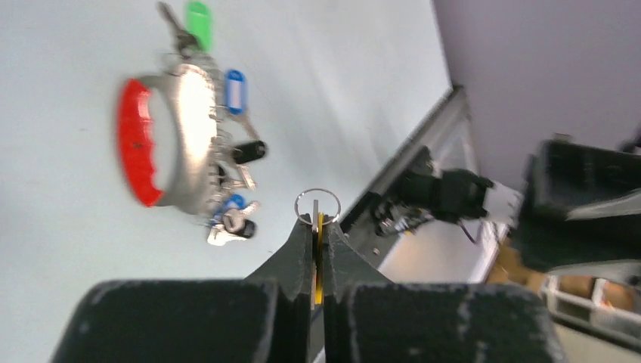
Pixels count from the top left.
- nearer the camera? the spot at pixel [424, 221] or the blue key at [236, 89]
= blue key at [236, 89]
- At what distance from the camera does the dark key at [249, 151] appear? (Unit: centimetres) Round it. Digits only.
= 38
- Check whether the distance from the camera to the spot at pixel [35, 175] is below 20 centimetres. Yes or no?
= No.
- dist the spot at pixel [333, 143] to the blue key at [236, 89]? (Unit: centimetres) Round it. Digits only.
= 17
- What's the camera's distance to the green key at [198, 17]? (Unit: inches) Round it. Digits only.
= 13
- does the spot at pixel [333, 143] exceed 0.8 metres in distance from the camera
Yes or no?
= No.
